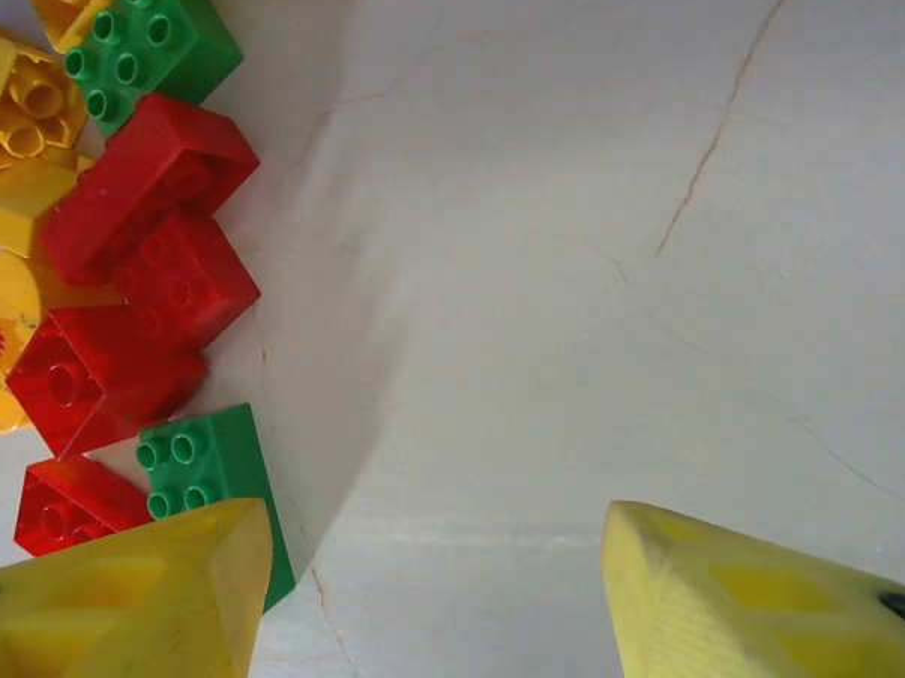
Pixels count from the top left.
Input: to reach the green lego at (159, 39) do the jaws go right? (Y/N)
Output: N
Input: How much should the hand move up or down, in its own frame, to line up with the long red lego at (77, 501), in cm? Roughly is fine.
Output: It's 7 centimetres down.
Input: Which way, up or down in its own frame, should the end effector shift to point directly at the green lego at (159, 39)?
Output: The gripper should go up.
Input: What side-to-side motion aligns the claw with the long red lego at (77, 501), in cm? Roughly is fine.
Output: 12 centimetres to the left, approximately.
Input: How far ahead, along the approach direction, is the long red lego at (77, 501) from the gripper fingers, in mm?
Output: 80 millimetres.
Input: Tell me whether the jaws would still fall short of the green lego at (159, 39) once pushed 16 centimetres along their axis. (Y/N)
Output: N
